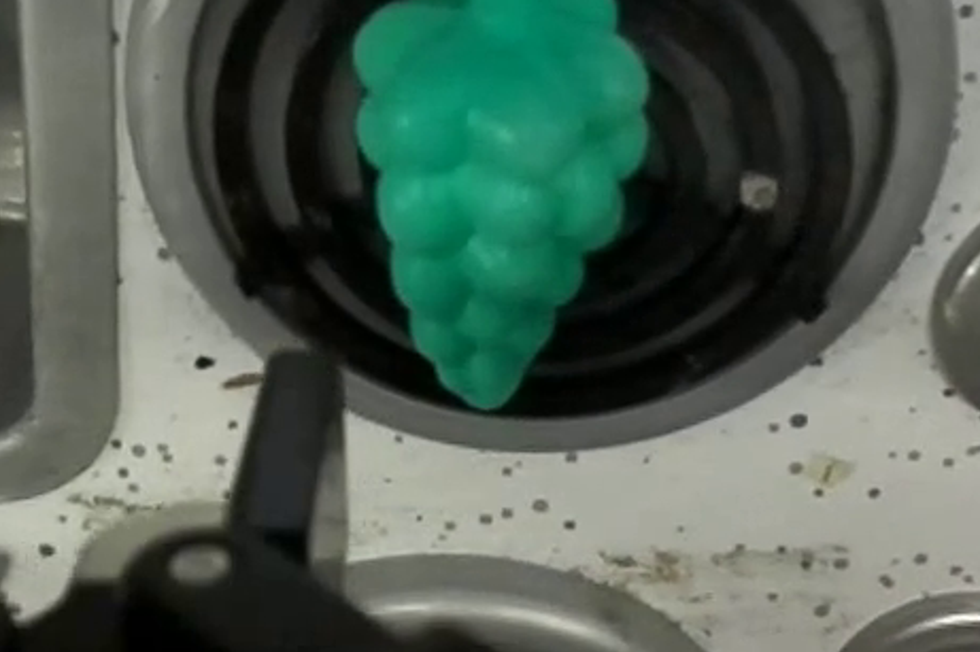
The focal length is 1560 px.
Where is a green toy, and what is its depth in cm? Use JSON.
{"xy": [507, 86], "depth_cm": 20.7}
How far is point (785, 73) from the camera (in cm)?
24.3
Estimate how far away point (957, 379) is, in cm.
28.1
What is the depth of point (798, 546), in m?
0.308
